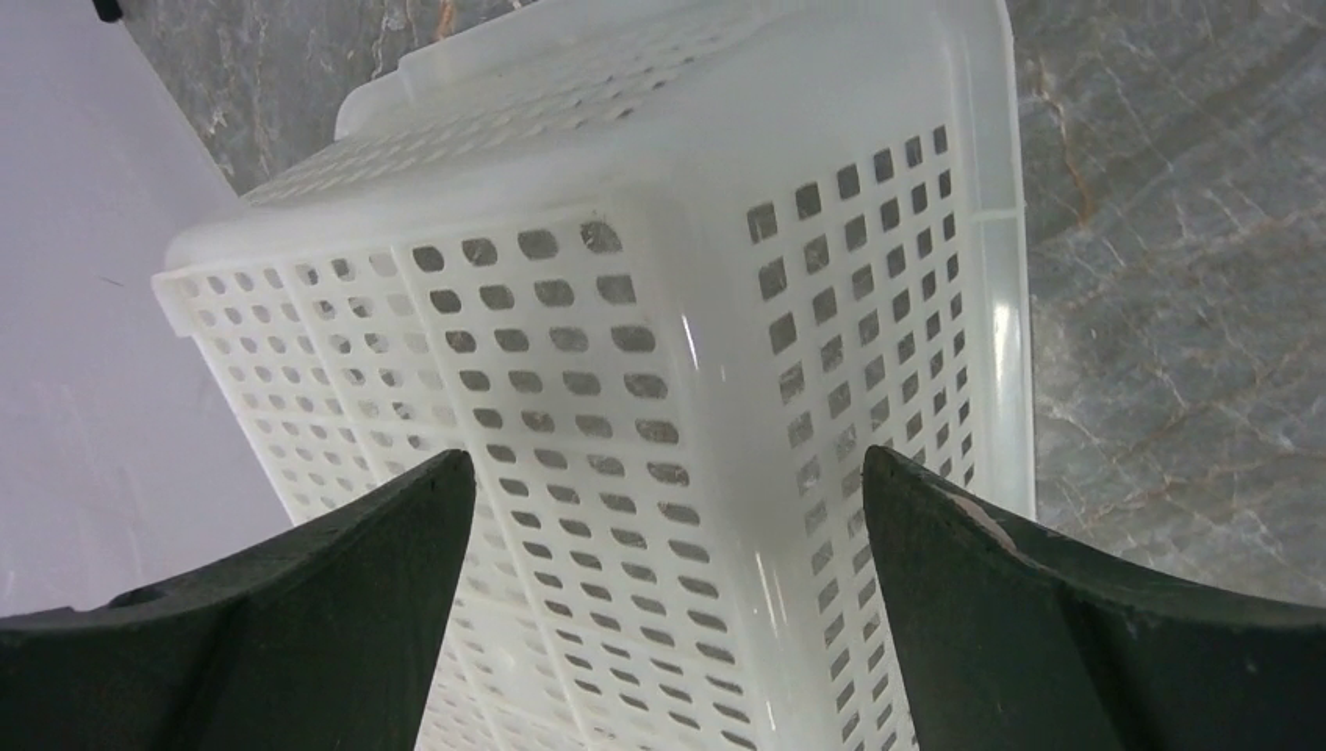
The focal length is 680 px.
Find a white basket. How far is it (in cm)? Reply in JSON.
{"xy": [632, 266], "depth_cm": 10.7}
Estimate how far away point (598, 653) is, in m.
0.16
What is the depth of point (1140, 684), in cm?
6.1
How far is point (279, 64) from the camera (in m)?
0.29
